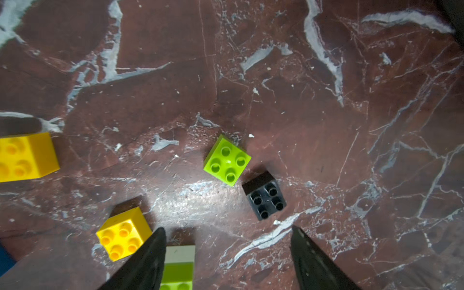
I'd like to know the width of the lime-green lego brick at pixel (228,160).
Roughly 3.4cm.
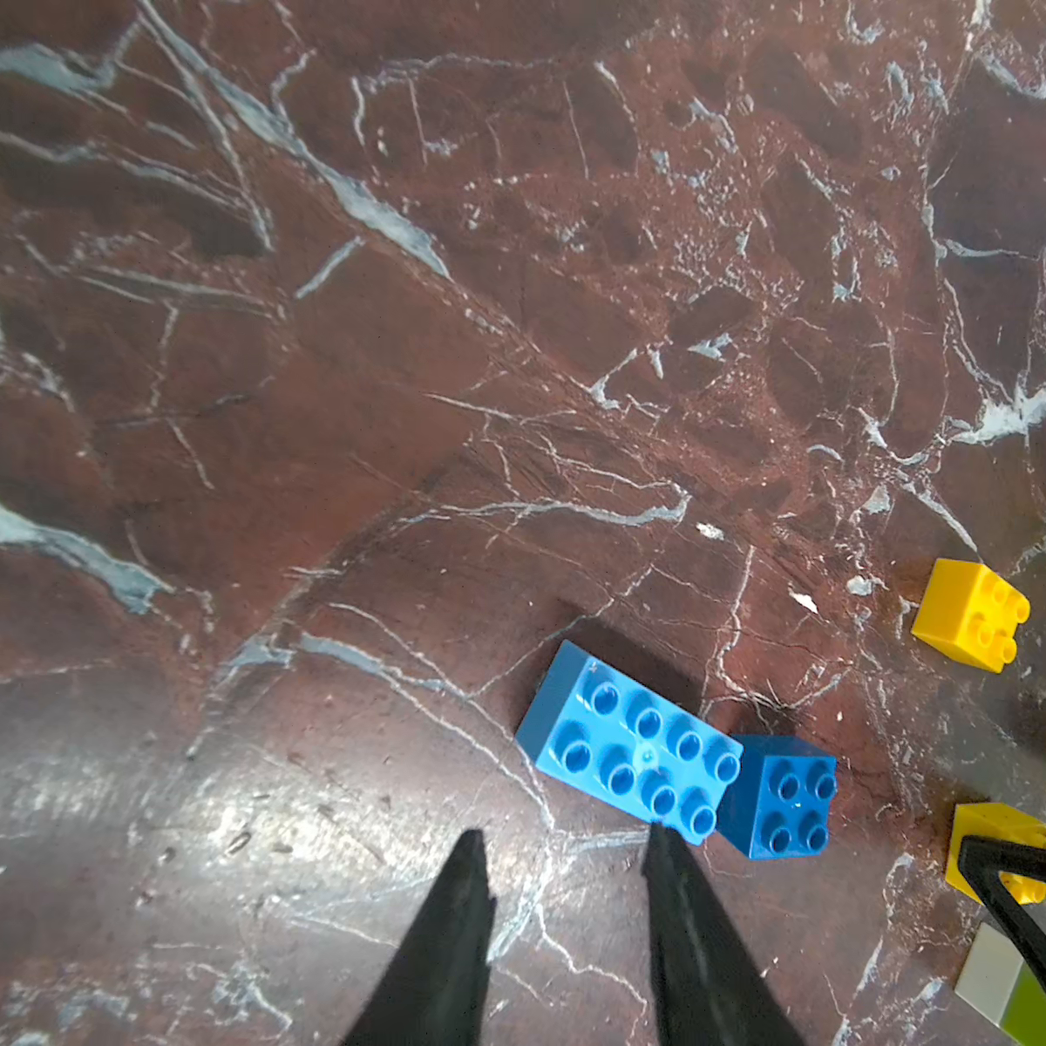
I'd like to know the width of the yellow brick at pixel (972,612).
Roughly 3.7cm.
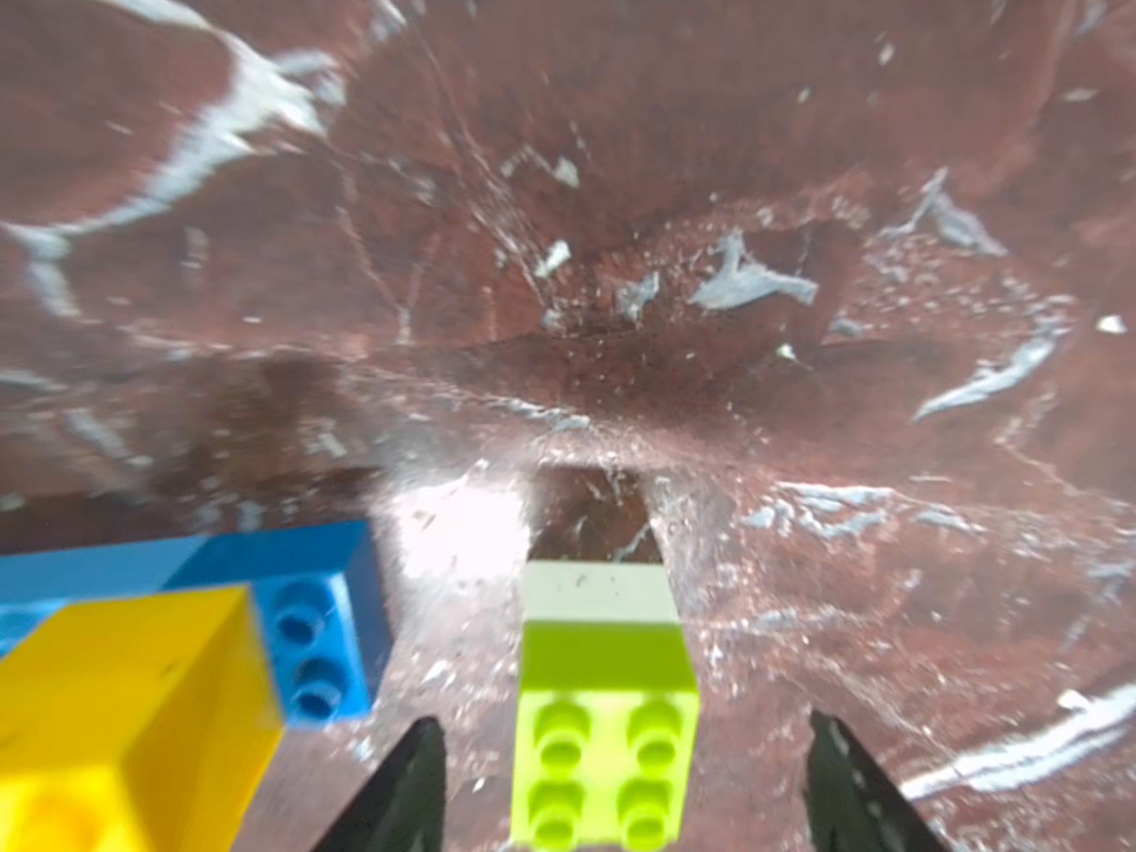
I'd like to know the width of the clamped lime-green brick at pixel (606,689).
Roughly 3.1cm.
